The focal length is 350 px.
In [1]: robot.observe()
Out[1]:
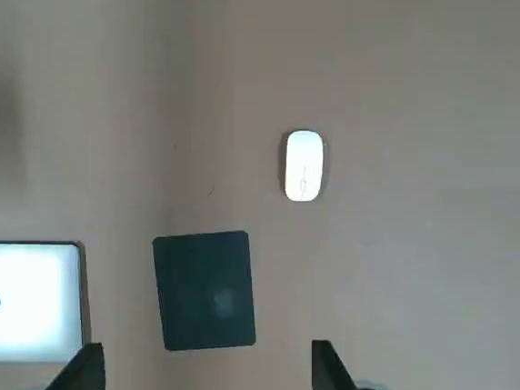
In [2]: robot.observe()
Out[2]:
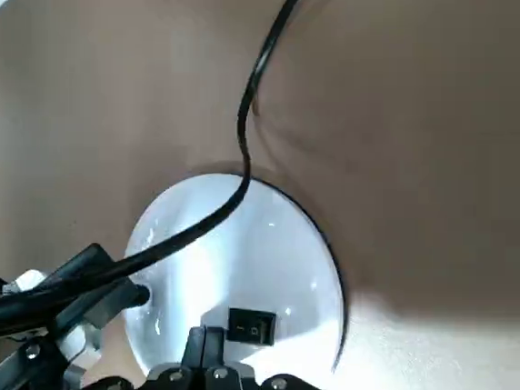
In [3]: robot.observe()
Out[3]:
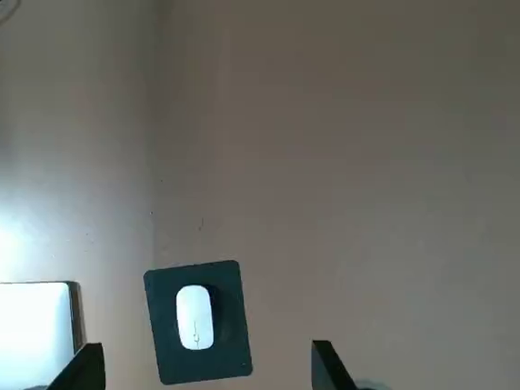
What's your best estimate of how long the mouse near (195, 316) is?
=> 0.111 m
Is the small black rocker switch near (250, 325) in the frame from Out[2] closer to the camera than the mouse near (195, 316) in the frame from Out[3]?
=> Yep
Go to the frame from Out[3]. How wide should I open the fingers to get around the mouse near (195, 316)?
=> 0.061 m
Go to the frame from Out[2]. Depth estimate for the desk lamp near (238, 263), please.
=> 0.184 m
